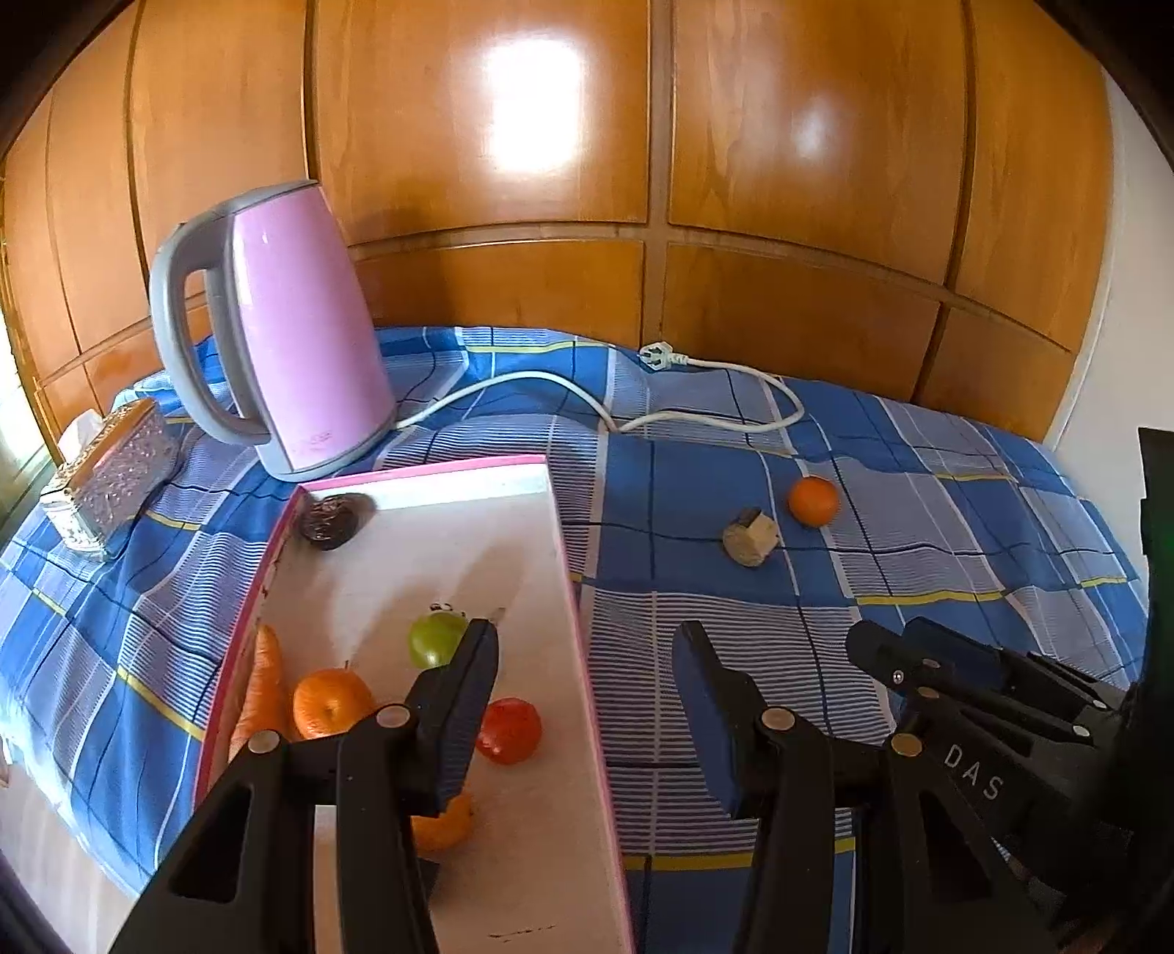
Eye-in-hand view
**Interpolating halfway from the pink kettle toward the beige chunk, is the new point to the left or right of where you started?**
right

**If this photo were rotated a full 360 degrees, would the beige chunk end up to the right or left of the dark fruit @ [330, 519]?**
right

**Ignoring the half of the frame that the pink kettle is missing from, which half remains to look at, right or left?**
left

